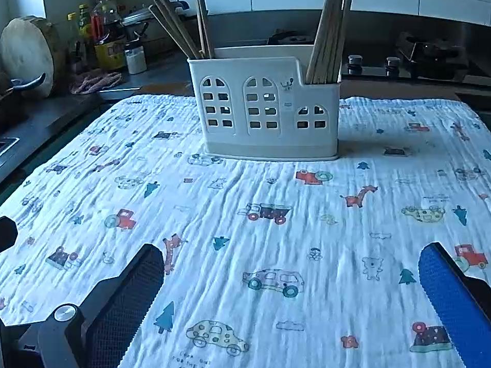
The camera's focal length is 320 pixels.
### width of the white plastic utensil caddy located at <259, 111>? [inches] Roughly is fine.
The breadth of the white plastic utensil caddy located at <259, 111> is about 7 in.

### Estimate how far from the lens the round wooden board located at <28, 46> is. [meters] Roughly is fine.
Looking through the camera, the round wooden board located at <28, 46> is about 0.69 m away.

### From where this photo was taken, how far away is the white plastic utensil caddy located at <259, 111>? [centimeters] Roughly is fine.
The depth of the white plastic utensil caddy located at <259, 111> is 40 cm.

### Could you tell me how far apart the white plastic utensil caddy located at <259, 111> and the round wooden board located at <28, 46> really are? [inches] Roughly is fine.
The white plastic utensil caddy located at <259, 111> and the round wooden board located at <28, 46> are 35 in apart.

